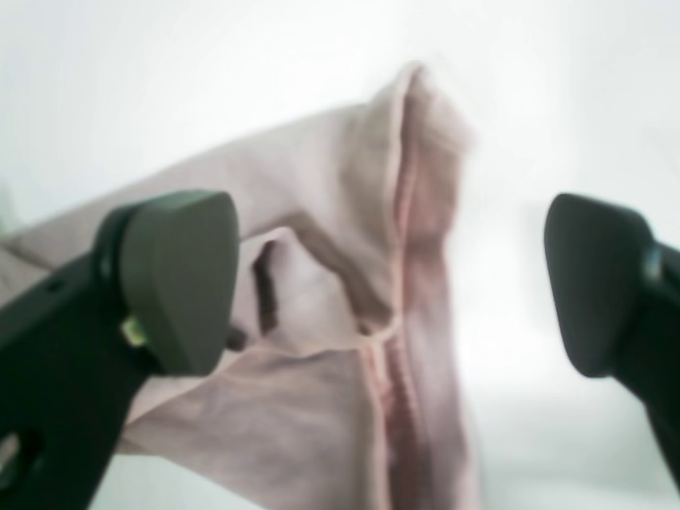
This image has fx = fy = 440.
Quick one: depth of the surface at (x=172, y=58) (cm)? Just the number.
26
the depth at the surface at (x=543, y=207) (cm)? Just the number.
16
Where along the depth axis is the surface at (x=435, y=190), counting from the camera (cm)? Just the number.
18
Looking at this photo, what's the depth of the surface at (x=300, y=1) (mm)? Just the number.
206
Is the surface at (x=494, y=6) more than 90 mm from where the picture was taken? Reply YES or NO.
YES.
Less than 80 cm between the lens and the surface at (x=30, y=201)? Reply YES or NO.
YES.
